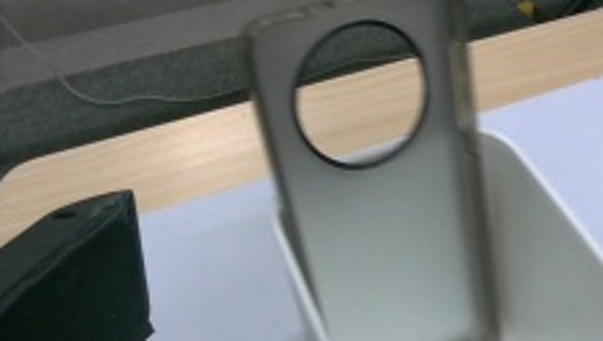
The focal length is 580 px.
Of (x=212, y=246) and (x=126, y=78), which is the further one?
(x=126, y=78)

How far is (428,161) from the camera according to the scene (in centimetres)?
21.1

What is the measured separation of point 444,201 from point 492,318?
69 millimetres

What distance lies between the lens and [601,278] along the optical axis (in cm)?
17.6

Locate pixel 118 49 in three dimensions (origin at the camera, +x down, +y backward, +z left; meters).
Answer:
(-0.337, -1.681, 0.497)

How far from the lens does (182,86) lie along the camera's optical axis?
1.538 meters

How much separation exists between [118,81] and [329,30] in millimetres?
1487

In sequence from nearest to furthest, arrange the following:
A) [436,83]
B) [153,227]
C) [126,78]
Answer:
[436,83], [153,227], [126,78]

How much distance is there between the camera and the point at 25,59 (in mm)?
1678

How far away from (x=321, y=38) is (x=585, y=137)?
0.783 ft

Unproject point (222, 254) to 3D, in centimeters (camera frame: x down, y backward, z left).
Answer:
(4.5, -31.6, 4.0)

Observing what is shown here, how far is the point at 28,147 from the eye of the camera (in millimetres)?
1438

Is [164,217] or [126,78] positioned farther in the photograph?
[126,78]

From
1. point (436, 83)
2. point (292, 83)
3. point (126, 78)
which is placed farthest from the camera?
point (126, 78)

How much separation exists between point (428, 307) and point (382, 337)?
22 mm

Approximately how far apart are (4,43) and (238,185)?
162.2cm

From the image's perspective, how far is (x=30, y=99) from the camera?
156.0 centimetres

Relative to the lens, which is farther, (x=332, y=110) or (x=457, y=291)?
(x=332, y=110)

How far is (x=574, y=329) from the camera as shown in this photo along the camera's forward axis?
20.0 centimetres

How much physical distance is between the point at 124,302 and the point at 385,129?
326 mm

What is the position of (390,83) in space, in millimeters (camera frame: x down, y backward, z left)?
(-66, -433, -69)

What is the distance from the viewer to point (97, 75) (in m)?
1.599

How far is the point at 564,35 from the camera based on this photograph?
1.502 ft
